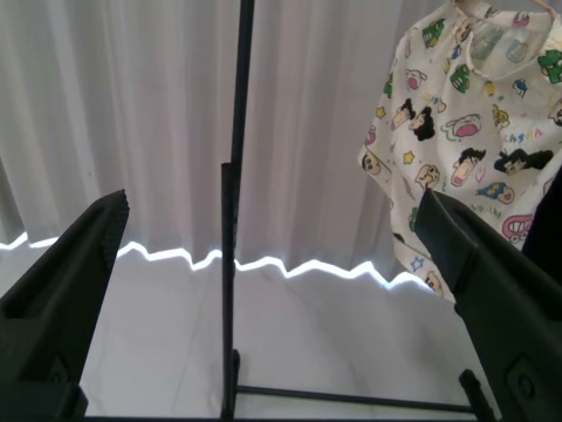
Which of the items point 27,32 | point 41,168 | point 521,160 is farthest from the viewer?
point 41,168

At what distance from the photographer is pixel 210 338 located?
48.94 inches

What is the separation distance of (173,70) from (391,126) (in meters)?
0.758

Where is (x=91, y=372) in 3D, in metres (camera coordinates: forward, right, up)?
(1.082, -0.565, -0.482)

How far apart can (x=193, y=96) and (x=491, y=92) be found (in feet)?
2.938

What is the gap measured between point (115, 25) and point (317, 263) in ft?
3.695

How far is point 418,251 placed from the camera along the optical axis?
0.738 m

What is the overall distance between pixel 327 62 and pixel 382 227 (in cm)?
66.4

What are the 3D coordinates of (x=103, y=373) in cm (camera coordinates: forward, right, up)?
(108.6, -53.0, -48.6)

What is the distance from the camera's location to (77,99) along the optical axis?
3.960ft

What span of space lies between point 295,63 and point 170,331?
95.4 cm

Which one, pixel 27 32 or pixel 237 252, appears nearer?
pixel 27 32

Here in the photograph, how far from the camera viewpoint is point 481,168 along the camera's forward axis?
607 mm

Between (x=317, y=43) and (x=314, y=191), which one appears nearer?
(x=317, y=43)

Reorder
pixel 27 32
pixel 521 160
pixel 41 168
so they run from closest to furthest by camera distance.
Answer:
pixel 521 160, pixel 27 32, pixel 41 168

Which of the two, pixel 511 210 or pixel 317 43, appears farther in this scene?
pixel 317 43

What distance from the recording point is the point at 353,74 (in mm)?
1231

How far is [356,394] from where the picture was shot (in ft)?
3.785

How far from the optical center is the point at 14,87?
117.6cm

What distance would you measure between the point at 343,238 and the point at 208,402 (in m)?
0.777

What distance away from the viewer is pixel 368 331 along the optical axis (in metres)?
1.353

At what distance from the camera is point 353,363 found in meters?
1.242

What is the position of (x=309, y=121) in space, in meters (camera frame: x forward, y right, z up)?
(1.297, 0.092, 0.300)
